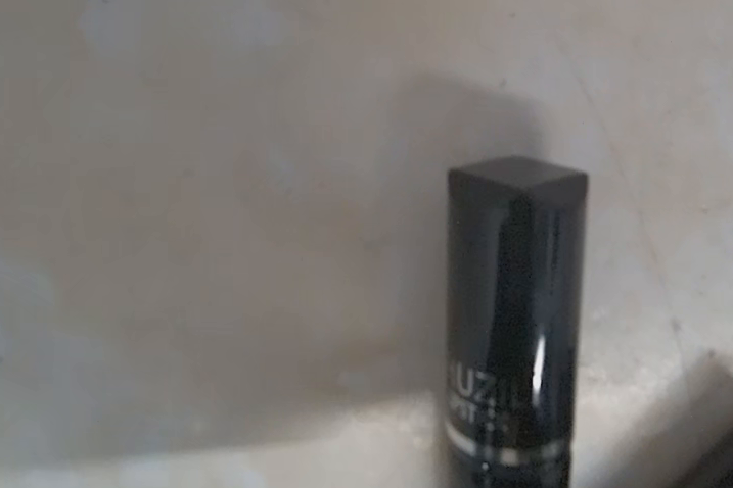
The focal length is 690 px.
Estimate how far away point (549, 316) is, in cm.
9.6
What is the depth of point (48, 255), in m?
0.099
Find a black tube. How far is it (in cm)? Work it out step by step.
Location: (514, 199)
Edges: (446, 409), (573, 411)
Apparent size = sqrt((573 - 446)^2 + (411 - 409)^2) = 127 px
Real size: about 1.8 cm
Depth = focal length * real size / apparent size = 690 * 1.8 / 127 = 9.8 cm
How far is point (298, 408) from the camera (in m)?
0.111
